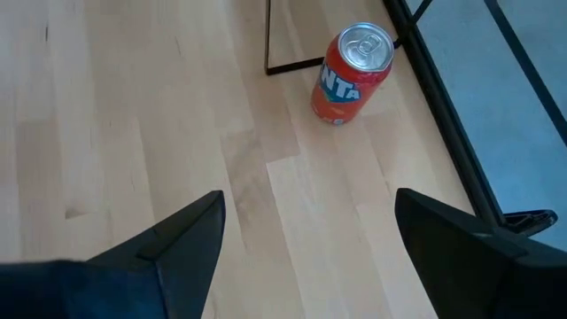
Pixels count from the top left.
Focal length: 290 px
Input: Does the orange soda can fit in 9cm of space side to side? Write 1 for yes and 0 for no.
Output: 1
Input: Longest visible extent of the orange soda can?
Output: 12.3cm
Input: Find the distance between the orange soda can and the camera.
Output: 27.0cm
